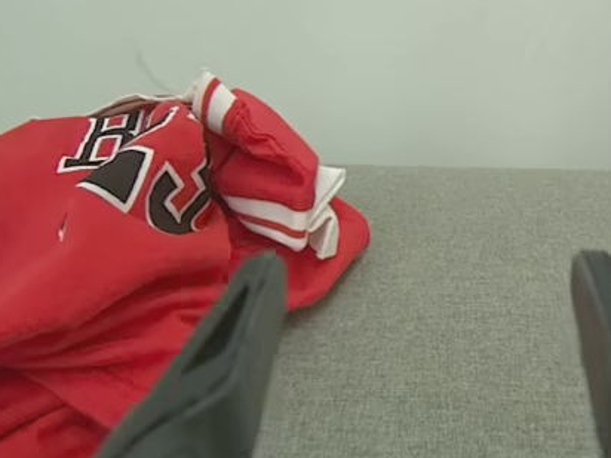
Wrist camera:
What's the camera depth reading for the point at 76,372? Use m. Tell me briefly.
About 0.242 m.
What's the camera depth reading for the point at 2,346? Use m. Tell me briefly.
About 0.218 m.
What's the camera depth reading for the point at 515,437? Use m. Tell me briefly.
About 0.237 m.
